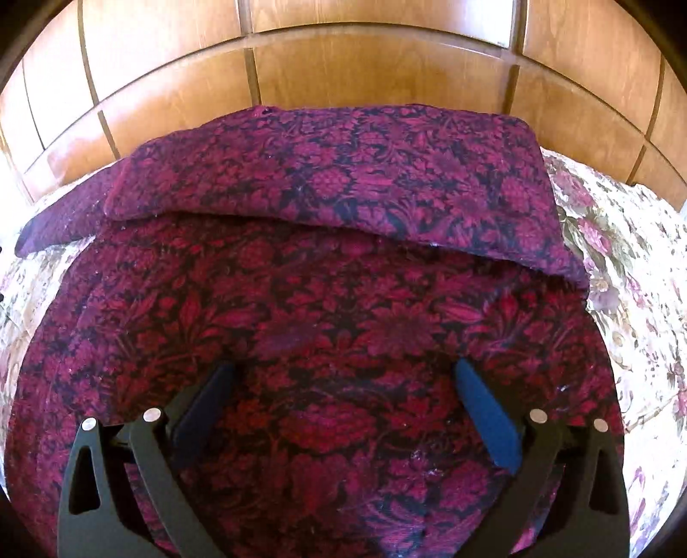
1. Distance of the spot at pixel <218, 365> from the lens (mm)? Leave out the unit.
91
2. Distance of the spot at pixel <393, 348> from the lens (mm)? Leave out the unit.
106
3. Distance of the spot at pixel <348, 275> from the lens (mm)? Leave out the unit.
126
4. Distance of the spot at pixel <334, 424> from the lens (mm)? Leave out the unit.
88
5. Distance of the spot at pixel <352, 460> from the lens (mm)? Leave out the unit.
79
6. Distance of the spot at pixel <260, 436> from the lens (mm)? Leave out the unit.
84
7. Less than 200 mm from the camera: is that where the spot at pixel <324, 242> is? (yes/no)
Yes.
